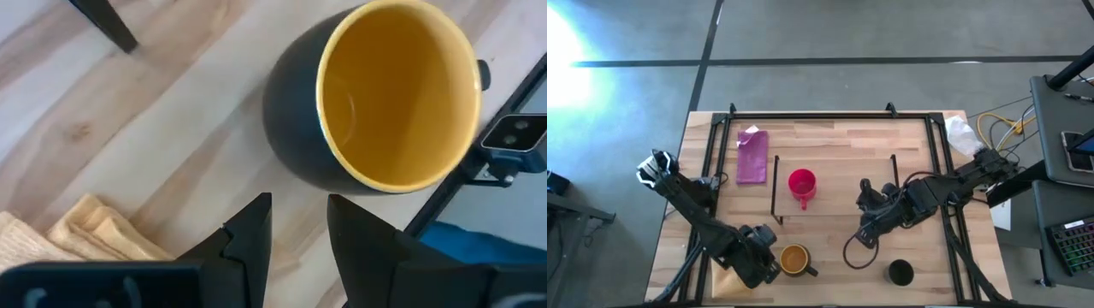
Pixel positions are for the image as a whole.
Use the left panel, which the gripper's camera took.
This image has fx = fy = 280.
From the wrist camera's point of view, how high or low is the mug located at (389,95) relative to the gripper's aim, in cm? No need to be exact. Format: JSON Positive means up.

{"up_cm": 3}

side-to-side offset of the mug located at (389,95) from fingertips
(in cm) No need to be exact. Format: JSON Count right as positive.

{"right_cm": 6}

find the forward offset of the mug located at (389,95) from the fingertips along the gripper's axis
(in cm) No need to be exact. Format: JSON

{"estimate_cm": 8}

